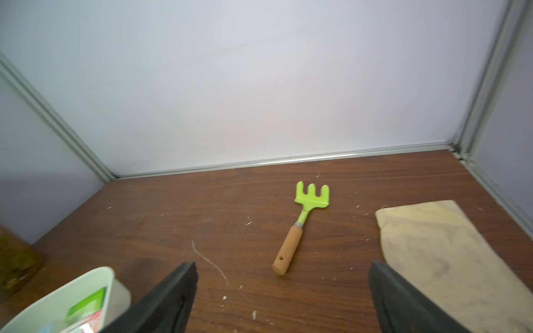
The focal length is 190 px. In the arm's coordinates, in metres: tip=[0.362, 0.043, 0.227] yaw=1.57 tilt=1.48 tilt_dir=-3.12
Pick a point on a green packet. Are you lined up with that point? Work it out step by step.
Green packet: pixel (86, 305)
Going straight down, the gripper lands: below the picture
Error right in the picture ≈ -0.376 m
Error up in the picture ≈ 0.100 m
Picture right, in the arm's axes = (cos(yaw), sin(yaw)) = (cos(1.57), sin(1.57)) = (0.001, 1.000)
Picture up, in the arm's axes = (-sin(yaw), cos(yaw)) = (-1.000, 0.001)
Move = error right × picture right + error up × picture up = -0.376 × (0.001, 1.000) + 0.100 × (-1.000, 0.001) = (-0.100, -0.376) m
New position = tip + move = (0.362, 0.043) + (-0.100, -0.376) = (0.262, -0.333) m
Distance to move = √((-0.100)² + (-0.376)²) = 0.389 m
Lined up (within 0.02 m)? 0.389 ≥ 0.02, so no
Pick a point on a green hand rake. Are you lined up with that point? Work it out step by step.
Green hand rake: pixel (305, 216)
Going straight down, the gripper lands: below the picture
Error right in the picture ≈ 0.016 m
Error up in the picture ≈ 0.217 m
Picture right, in the arm's axes = (cos(yaw), sin(yaw)) = (cos(1.57), sin(1.57)) = (0.001, 1.000)
Picture up, in the arm's axes = (-sin(yaw), cos(yaw)) = (-1.000, 0.001)
Move = error right × picture right + error up × picture up = 0.016 × (0.001, 1.000) + 0.217 × (-1.000, 0.001) = (-0.217, 0.016) m
New position = tip + move = (0.362, 0.043) + (-0.217, 0.016) = (0.145, 0.059) m
Distance to move = √((-0.217)² + 0.016²) = 0.218 m
Lined up (within 0.02 m)? 0.218 ≥ 0.02, so no
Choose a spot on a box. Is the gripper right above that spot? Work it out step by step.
Box: pixel (86, 277)
Going straight down, the gripper lands: below the picture
Error right in the picture ≈ -0.393 m
Error up in the picture ≈ 0.137 m
Picture right, in the arm's axes = (cos(yaw), sin(yaw)) = (cos(1.57), sin(1.57)) = (0.001, 1.000)
Picture up, in the arm's axes = (-sin(yaw), cos(yaw)) = (-1.000, 0.001)
Move = error right × picture right + error up × picture up = -0.393 × (0.001, 1.000) + 0.137 × (-1.000, 0.001) = (-0.137, -0.393) m
New position = tip + move = (0.362, 0.043) + (-0.137, -0.393) = (0.225, -0.350) m
Distance to move = √((-0.137)² + (-0.393)²) = 0.416 m
Lined up (within 0.02 m)? 0.416 ≥ 0.02, so no
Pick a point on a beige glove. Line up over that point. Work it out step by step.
Beige glove: pixel (432, 245)
Going straight down, the gripper lands: below the picture
Error right in the picture ≈ 0.187 m
Error up in the picture ≈ 0.122 m
Picture right, in the arm's axes = (cos(yaw), sin(yaw)) = (cos(1.57), sin(1.57)) = (0.001, 1.000)
Picture up, in the arm's axes = (-sin(yaw), cos(yaw)) = (-1.000, 0.001)
Move = error right × picture right + error up × picture up = 0.187 × (0.001, 1.000) + 0.122 × (-1.000, 0.001) = (-0.122, 0.187) m
New position = tip + move = (0.362, 0.043) + (-0.122, 0.187) = (0.240, 0.230) m
Distance to move = √((-0.122)² + 0.187²) = 0.223 m
Lined up already (within 0.02 m)? 0.223 ≥ 0.02, so no
